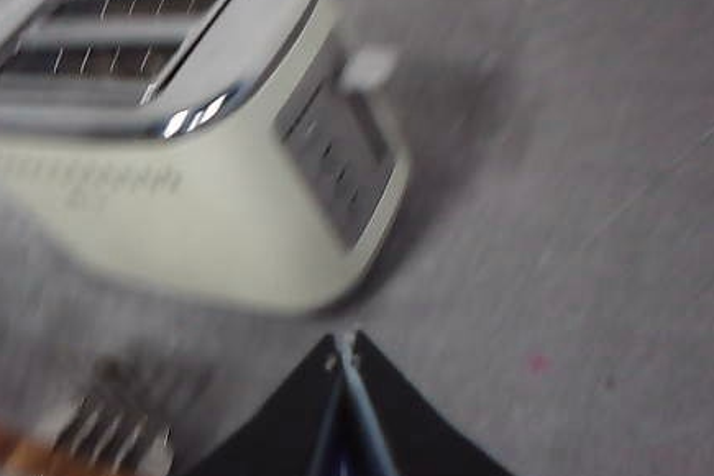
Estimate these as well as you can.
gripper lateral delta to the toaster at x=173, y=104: Left by 8.0 cm.
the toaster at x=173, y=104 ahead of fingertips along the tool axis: 23.5 cm.
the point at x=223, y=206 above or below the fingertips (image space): Above.
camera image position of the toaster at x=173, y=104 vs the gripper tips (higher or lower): Higher.
